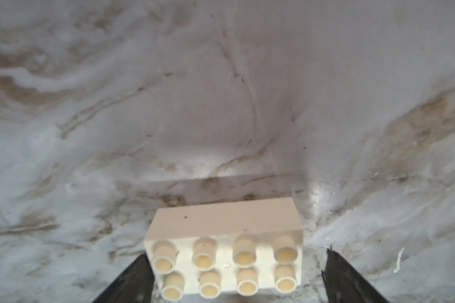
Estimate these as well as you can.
Q1. Does the long white lego brick lie closer than 4 centimetres to the tips of the claw?
[1] Yes [2] No
A1. [1] Yes

